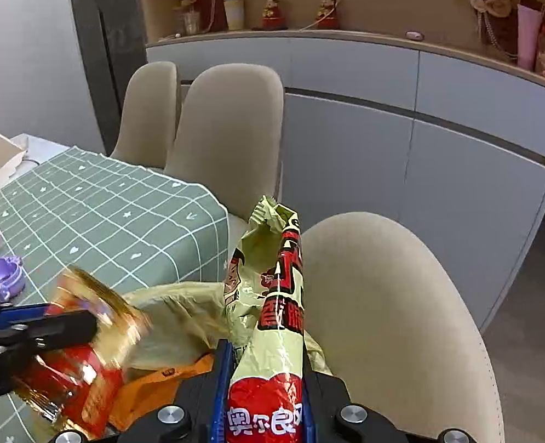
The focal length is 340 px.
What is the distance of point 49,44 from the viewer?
5.445 ft

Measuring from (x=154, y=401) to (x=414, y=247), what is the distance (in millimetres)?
232

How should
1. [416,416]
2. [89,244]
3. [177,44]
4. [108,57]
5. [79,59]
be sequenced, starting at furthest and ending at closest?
[79,59]
[108,57]
[177,44]
[89,244]
[416,416]

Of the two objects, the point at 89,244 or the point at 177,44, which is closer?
the point at 89,244

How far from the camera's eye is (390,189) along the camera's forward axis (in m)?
1.018

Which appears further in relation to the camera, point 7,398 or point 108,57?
point 108,57

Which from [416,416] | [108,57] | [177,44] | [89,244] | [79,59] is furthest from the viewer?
[79,59]

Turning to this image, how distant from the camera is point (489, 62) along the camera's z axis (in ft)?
2.152

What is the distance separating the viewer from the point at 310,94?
105.5 centimetres

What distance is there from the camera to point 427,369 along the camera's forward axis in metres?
0.158

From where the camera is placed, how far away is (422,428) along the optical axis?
0.139 metres

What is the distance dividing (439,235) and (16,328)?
3.499ft

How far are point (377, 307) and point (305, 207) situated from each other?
1.073m

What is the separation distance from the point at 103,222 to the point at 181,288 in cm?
25.5

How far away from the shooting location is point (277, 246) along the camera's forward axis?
0.423 feet

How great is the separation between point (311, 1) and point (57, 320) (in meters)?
1.369

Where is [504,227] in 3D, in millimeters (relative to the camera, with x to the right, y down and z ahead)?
(662, -7, 804)

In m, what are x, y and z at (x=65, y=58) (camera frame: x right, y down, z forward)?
(-1.361, -1.155, 1.790)

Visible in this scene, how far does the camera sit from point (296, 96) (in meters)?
1.085

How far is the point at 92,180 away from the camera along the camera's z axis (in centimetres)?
59.9

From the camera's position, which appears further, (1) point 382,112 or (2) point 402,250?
(1) point 382,112

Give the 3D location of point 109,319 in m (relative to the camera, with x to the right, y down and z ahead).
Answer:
(-0.092, 0.053, 0.169)

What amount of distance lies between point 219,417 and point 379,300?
0.168 m
